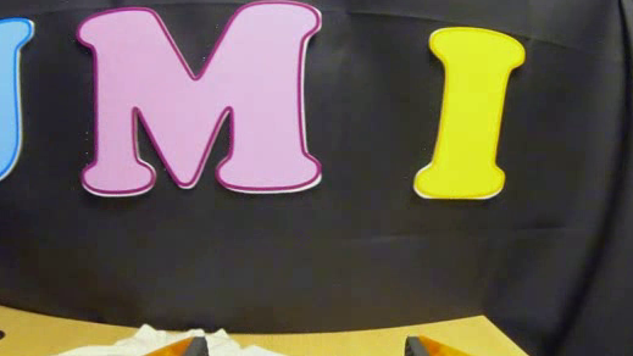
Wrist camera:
Operator: Is the point at (x=189, y=183) less than 100 cm out from the lens? True or false?
Robot: true
Operator: Depth reading at the point at (x=523, y=288) (centimetres)?
Robot: ~69.4 cm
Operator: What's the z-distance of the point at (x=579, y=163) from the camera (centimetres)?
Robot: ~64.3 cm
